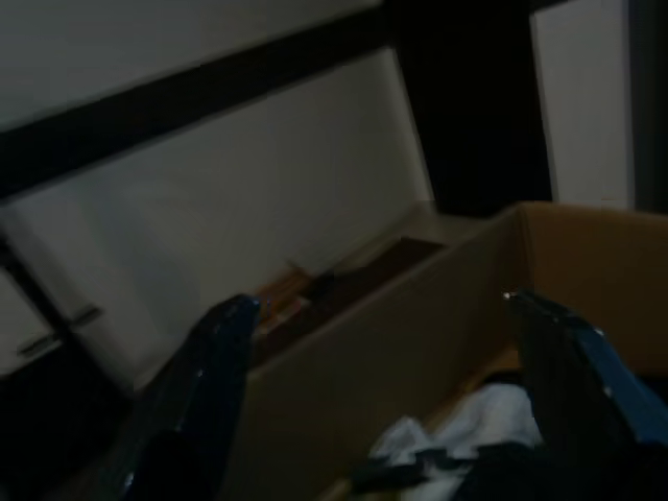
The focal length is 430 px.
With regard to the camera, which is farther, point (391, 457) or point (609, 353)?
point (391, 457)

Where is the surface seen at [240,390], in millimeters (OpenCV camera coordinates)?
(-22, 32, 93)

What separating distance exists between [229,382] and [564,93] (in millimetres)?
978

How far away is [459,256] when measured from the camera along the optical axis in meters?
0.457

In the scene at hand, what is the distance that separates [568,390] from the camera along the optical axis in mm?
79

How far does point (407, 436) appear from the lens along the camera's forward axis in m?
0.426

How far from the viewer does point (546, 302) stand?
0.095 m

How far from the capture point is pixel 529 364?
9.5 centimetres

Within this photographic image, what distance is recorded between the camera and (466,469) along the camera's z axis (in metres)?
0.347

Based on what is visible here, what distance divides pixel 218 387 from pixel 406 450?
0.376 meters

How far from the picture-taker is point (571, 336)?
0.260ft

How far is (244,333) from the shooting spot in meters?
0.097

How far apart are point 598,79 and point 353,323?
779 mm

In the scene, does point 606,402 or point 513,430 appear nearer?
point 606,402

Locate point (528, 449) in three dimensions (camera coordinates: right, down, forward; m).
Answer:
(0.153, 0.163, 0.339)

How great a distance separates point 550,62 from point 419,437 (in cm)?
80.0

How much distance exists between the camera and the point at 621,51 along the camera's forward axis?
0.812m

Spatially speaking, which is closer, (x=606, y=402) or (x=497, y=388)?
(x=606, y=402)

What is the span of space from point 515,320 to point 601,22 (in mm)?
959

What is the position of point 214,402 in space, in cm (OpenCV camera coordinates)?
(-2.3, 2.8, 7.7)
